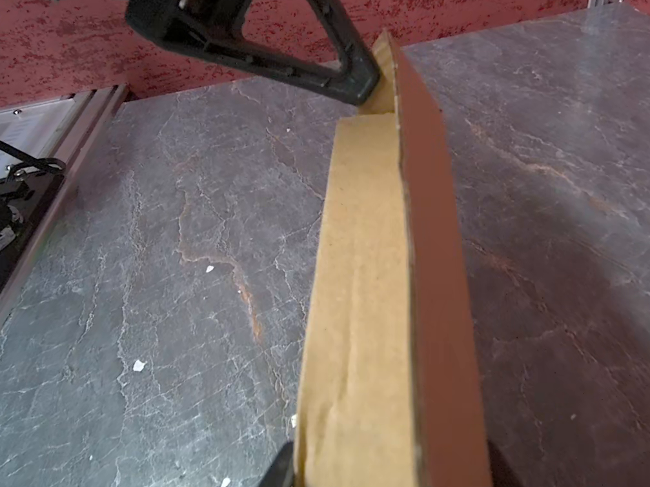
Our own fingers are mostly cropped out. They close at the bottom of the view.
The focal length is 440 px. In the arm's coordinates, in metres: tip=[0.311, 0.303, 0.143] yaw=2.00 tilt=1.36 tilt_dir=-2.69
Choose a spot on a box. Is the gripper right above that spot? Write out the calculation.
Box: at (374, 315)
Spot straight below the gripper: (377, 469)
Error right in the picture: about 0.002 m
Error up in the picture: about 0.023 m
Picture right, in the arm's axes = (cos(yaw), sin(yaw)) = (cos(2.00), sin(2.00)) = (-0.416, 0.909)
Picture up, in the arm's axes = (-sin(yaw), cos(yaw)) = (-0.909, -0.416)
Move = error right * picture right + error up * picture up = 0.002 * (-0.416, 0.909) + 0.023 * (-0.909, -0.416) = (-0.022, -0.008) m
New position = tip + move = (0.311, 0.303) + (-0.022, -0.008) = (0.289, 0.295) m
Distance to move = sqrt((-0.022)^2 + (-0.008)^2) = 0.023 m
Lined up (within 0.02 m)? 0.023 >= 0.02, so no
